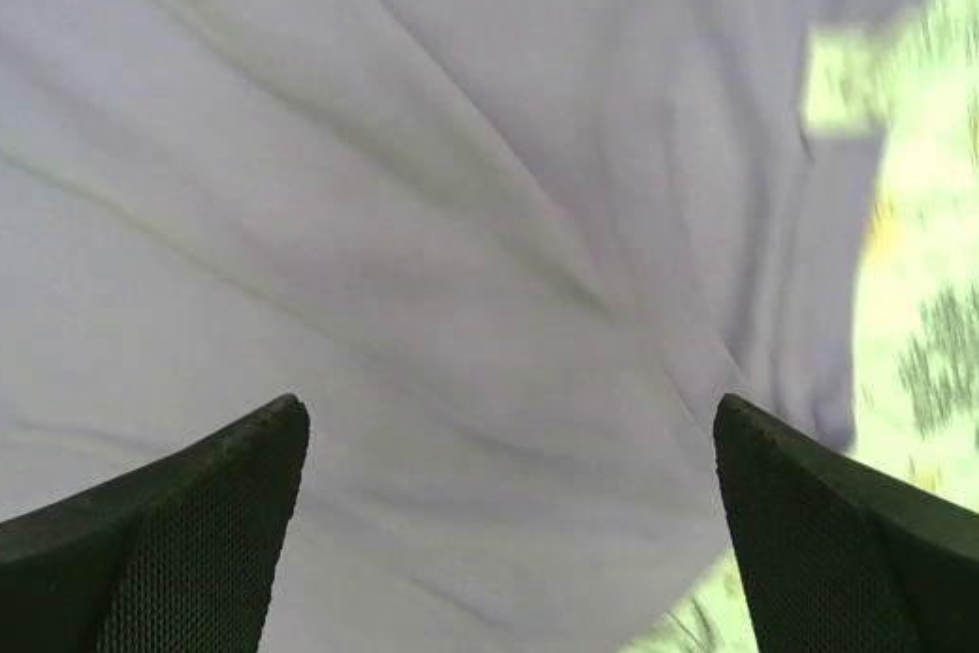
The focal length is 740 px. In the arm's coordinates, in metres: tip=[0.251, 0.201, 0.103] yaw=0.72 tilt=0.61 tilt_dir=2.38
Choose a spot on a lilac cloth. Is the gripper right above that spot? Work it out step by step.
Lilac cloth: at (420, 143)
Spot straight below the gripper: (527, 303)
Gap right in the image ≈ -0.032 m
Gap up in the image ≈ 0.048 m
Image right, in the arm's axes = (cos(yaw), sin(yaw)) = (cos(0.72), sin(0.72)) = (0.752, 0.659)
Image up, in the arm's axes = (-sin(yaw), cos(yaw)) = (-0.659, 0.752)
Move = gap right · image right + gap up · image up = -0.032 · (0.752, 0.659) + 0.048 · (-0.659, 0.752) = (-0.056, 0.015) m
Target = tip + move = (0.251, 0.201) + (-0.056, 0.015) = (0.195, 0.216) m
Distance to move = √((-0.056)² + 0.015²) = 0.058 m
Lined up (within 0.02 m)? 0.058 ≥ 0.02, so no
